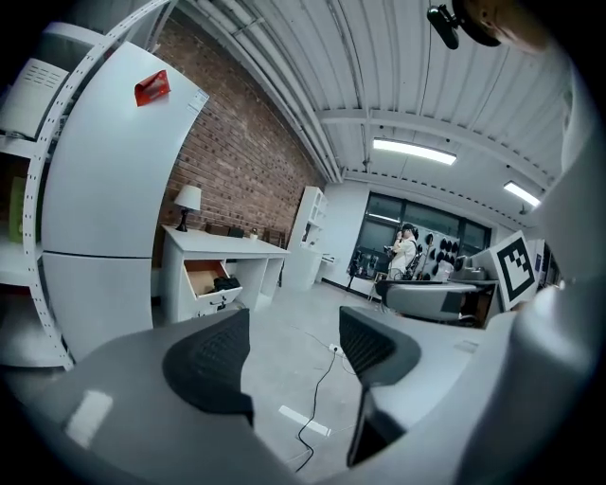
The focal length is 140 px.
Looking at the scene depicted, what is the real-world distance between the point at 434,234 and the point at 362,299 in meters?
2.52

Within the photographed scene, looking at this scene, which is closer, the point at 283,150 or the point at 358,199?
the point at 283,150

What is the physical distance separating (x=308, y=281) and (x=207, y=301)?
203.0 centimetres

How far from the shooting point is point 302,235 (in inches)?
102.31

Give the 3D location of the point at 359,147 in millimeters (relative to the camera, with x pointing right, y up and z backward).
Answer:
(1154, 1845, -2422)

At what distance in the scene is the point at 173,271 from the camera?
2.434 feet

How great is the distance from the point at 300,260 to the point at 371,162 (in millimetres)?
2256

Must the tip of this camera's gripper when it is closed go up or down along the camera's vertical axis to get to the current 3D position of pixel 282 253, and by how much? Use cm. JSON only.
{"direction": "down", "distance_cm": 9.6}

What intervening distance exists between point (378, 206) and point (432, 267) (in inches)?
82.17

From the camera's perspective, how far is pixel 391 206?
3336 millimetres

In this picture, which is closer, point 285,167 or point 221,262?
point 221,262

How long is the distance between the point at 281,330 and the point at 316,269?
1570 millimetres

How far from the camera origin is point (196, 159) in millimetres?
977

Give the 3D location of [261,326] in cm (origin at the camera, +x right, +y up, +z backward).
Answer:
(-38.9, -85.6, -126.8)

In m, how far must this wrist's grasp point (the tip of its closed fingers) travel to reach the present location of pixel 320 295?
2.67

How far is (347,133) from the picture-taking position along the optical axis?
83.70 inches

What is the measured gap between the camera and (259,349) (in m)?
0.97

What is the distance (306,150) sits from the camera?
2424mm

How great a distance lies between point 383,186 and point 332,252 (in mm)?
2087

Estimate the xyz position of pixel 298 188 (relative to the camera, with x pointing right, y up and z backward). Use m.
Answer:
(-0.043, 0.985, -2.592)

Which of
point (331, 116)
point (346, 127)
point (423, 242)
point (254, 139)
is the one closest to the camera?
point (254, 139)

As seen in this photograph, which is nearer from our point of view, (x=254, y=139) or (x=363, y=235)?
(x=254, y=139)

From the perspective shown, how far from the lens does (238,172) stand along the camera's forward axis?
55.46 inches

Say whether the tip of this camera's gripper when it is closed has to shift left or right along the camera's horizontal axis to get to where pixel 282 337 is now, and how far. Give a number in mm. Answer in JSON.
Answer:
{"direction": "left", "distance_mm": 181}

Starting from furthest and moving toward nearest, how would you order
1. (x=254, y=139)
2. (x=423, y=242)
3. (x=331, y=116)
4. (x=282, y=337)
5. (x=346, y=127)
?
1. (x=423, y=242)
2. (x=346, y=127)
3. (x=331, y=116)
4. (x=254, y=139)
5. (x=282, y=337)

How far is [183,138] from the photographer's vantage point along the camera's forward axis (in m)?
0.45

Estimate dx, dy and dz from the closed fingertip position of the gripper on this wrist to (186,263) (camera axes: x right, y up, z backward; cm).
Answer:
(-75.8, -10.0, -67.0)
